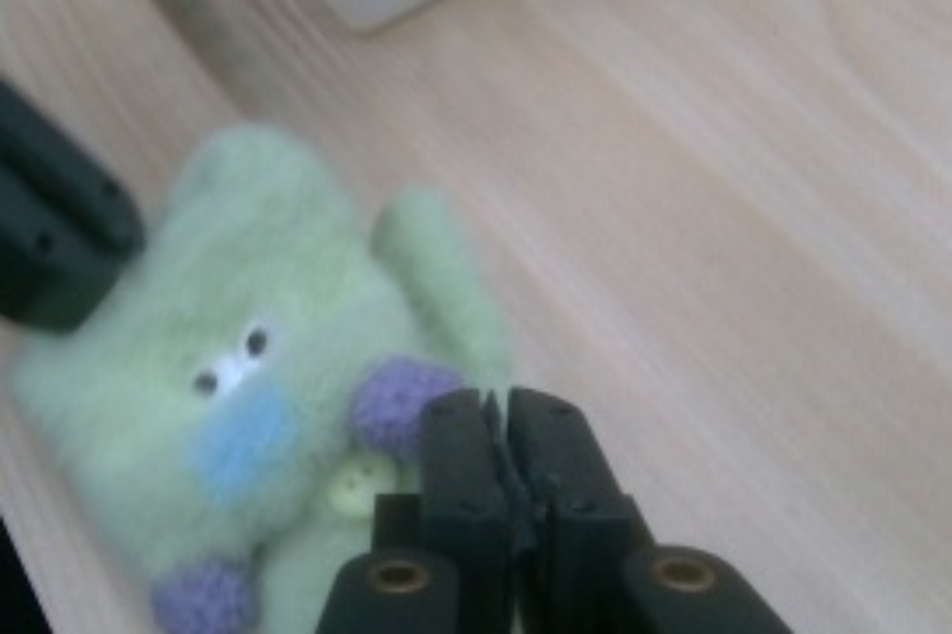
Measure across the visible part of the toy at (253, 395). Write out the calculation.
True size ≈ 9.1 cm
Opposite edges: (118, 548), (431, 194)
Size in pixels = √((431 - 118)² + (548 - 194)²) = 473 px
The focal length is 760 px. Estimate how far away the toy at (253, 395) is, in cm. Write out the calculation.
Depth = focal length · true size / size in pixels = 760 · 9.1 / 473 = 14.6 cm
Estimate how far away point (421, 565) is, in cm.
7.1
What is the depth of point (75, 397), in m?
0.14
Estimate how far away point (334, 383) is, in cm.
13.0
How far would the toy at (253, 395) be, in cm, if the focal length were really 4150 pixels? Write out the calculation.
Depth = focal length · true size / size in pixels = 4150 · 9.1 / 473 = 79.8 cm
